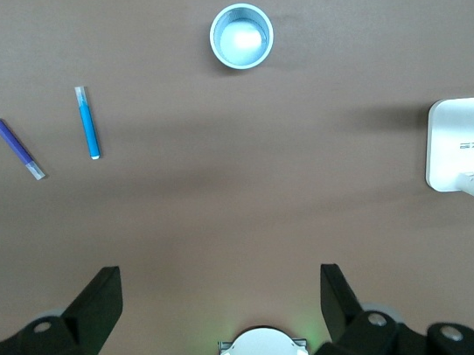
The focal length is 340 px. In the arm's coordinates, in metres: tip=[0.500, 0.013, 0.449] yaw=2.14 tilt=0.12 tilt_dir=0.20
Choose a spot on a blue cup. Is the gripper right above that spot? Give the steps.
Blue cup: pixel (213, 35)
Spot straight below the gripper: (245, 123)
Gap right in the image ~ -0.042 m
Gap up in the image ~ 0.143 m
Image right, in the arm's axes = (cos(yaw), sin(yaw)) = (cos(2.14), sin(2.14)) = (-0.539, 0.842)
Image up, in the arm's axes = (-sin(yaw), cos(yaw)) = (-0.842, -0.539)
Move = gap right * image right + gap up * image up = -0.042 * (-0.539, 0.842) + 0.143 * (-0.842, -0.539) = (-0.098, -0.112) m
Goal = tip + move = (0.500, 0.013) + (-0.098, -0.112) = (0.402, -0.099) m
Length of the move = sqrt((-0.098)**2 + (-0.112)**2) = 0.149 m
Lined up (within 0.02 m)? 0.149 >= 0.02, so no
